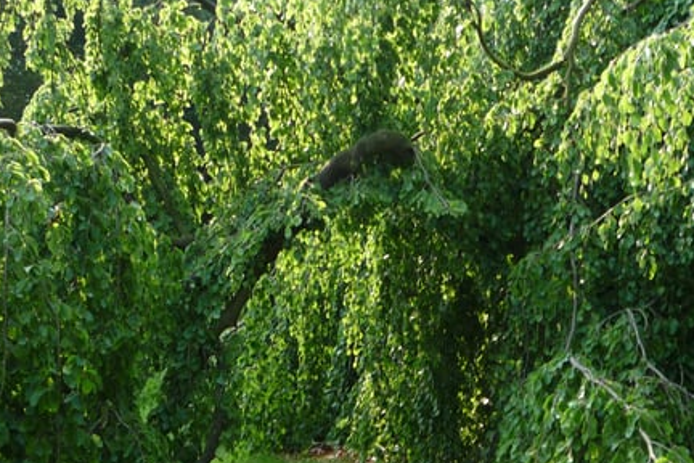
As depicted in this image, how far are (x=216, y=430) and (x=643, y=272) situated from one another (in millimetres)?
2305

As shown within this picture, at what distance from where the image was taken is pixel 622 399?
388 cm

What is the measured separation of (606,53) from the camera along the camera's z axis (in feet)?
17.4

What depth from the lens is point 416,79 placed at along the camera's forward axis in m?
5.30

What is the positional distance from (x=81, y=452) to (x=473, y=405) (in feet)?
10.6

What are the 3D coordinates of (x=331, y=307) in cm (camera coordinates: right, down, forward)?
(-10, 51, 655)

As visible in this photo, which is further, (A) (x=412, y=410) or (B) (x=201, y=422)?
(A) (x=412, y=410)

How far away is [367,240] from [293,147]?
783 mm

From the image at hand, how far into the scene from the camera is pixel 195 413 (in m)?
4.75

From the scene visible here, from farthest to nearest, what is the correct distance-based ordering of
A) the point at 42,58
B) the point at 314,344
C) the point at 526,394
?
the point at 314,344 → the point at 42,58 → the point at 526,394

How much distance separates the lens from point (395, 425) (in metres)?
6.56

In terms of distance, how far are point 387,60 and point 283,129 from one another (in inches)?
31.5

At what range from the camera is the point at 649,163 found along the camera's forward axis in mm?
3400

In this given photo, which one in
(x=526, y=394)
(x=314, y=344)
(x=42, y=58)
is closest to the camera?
(x=526, y=394)

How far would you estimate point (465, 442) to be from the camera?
6.61 m

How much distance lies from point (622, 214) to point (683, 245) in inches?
12.4

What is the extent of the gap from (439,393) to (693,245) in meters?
2.28

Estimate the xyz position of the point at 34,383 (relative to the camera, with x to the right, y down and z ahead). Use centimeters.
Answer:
(-111, 54, 352)

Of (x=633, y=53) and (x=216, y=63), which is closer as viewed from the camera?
(x=633, y=53)

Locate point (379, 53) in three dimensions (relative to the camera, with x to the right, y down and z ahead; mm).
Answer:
(173, -915, 5089)

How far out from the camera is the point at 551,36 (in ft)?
21.0

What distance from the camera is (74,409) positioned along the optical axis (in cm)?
368

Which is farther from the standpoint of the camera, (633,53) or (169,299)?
(169,299)
